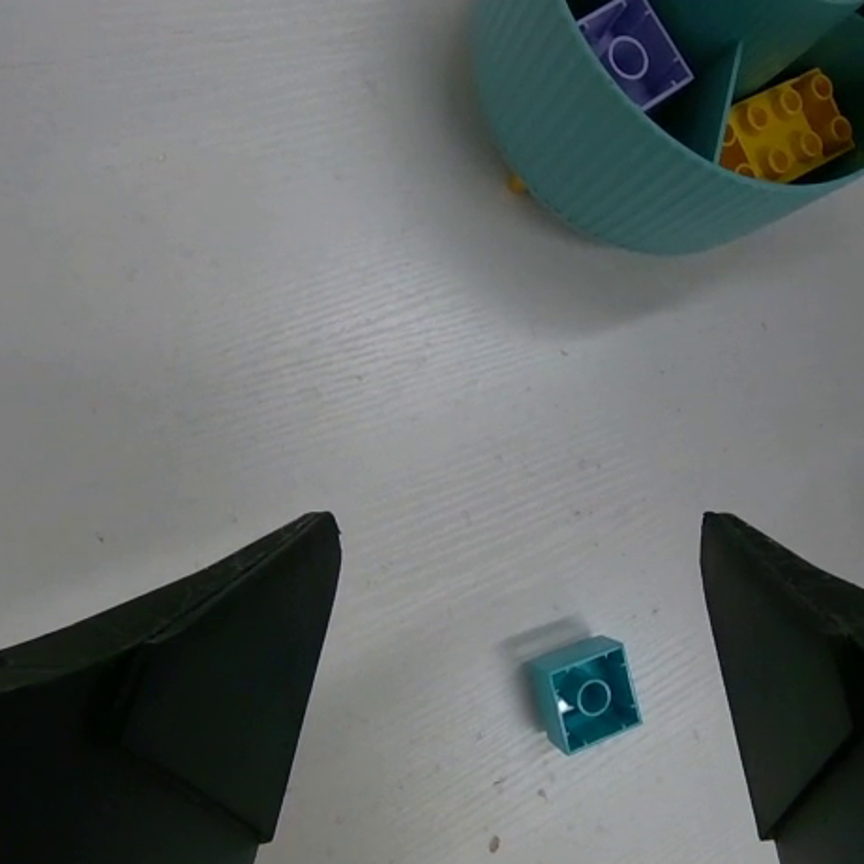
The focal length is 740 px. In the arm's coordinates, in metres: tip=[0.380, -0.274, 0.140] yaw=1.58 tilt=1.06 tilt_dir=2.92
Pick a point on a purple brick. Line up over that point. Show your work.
Purple brick: at (632, 55)
Spot straight below the gripper: (401, 534)
Error right in the image ≈ 0.053 m
Error up in the image ≈ 0.145 m
Image right, in the arm's axes = (cos(yaw), sin(yaw)) = (cos(1.58), sin(1.58)) = (-0.009, 1.000)
Image up, in the arm's axes = (-sin(yaw), cos(yaw)) = (-1.000, -0.009)
Move = error right × image right + error up × image up = 0.053 × (-0.009, 1.000) + 0.145 × (-1.000, -0.009) = (-0.145, 0.052) m
Target = tip + move = (0.380, -0.274) + (-0.145, 0.052) = (0.235, -0.222) m
Length of the move = √((-0.145)² + 0.052²) = 0.154 m
Already lined up (within 0.02 m)? 0.154 ≥ 0.02, so no
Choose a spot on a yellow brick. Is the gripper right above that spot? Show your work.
Yellow brick: at (786, 132)
Spot straight below the gripper: (401, 534)
Error right in the image ≈ 0.117 m
Error up in the image ≈ 0.137 m
Image right, in the arm's axes = (cos(yaw), sin(yaw)) = (cos(1.58), sin(1.58)) = (-0.009, 1.000)
Image up, in the arm's axes = (-sin(yaw), cos(yaw)) = (-1.000, -0.009)
Move = error right × image right + error up × image up = 0.117 × (-0.009, 1.000) + 0.137 × (-1.000, -0.009) = (-0.138, 0.116) m
Target = tip + move = (0.380, -0.274) + (-0.138, 0.116) = (0.242, -0.158) m
Length of the move = √((-0.138)² + 0.116²) = 0.180 m
Lined up (within 0.02 m)? 0.180 ≥ 0.02, so no
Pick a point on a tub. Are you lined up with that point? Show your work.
Tub: at (688, 195)
Spot straight below the gripper: (401, 534)
Error right in the image ≈ 0.073 m
Error up in the image ≈ 0.104 m
Image right, in the arm's axes = (cos(yaw), sin(yaw)) = (cos(1.58), sin(1.58)) = (-0.009, 1.000)
Image up, in the arm's axes = (-sin(yaw), cos(yaw)) = (-1.000, -0.009)
Move = error right × image right + error up × image up = 0.073 × (-0.009, 1.000) + 0.104 × (-1.000, -0.009) = (-0.105, 0.072) m
Target = tip + move = (0.380, -0.274) + (-0.105, 0.072) = (0.275, -0.202) m
Length of the move = √((-0.105)² + 0.072²) = 0.127 m
Lined up (within 0.02 m)? 0.127 ≥ 0.02, so no
